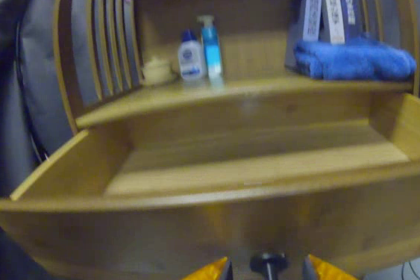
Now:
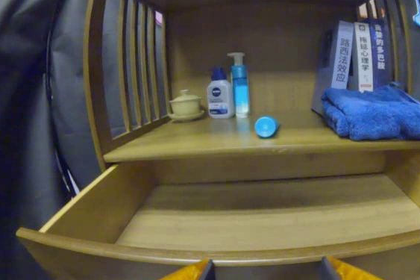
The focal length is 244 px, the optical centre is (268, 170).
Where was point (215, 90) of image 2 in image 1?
[186, 53]
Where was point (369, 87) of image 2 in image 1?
[341, 39]
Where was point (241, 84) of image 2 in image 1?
[212, 45]
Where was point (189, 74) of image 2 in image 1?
[159, 42]
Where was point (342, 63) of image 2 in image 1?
[313, 18]
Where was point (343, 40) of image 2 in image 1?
out of view
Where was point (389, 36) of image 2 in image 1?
out of view
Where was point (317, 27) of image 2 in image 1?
out of view
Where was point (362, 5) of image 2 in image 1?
out of view
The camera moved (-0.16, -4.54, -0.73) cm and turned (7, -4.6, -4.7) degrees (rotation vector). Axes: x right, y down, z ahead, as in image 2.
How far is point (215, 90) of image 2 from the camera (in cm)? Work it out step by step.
Match in image 1: (186, 53)
Lens distortion: too large to triangulate
Estimated depth ~ 53.4 cm
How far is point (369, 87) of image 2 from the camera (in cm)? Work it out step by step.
Match in image 1: (341, 39)
Lens distortion: too large to triangulate
Estimated depth ~ 46.5 cm
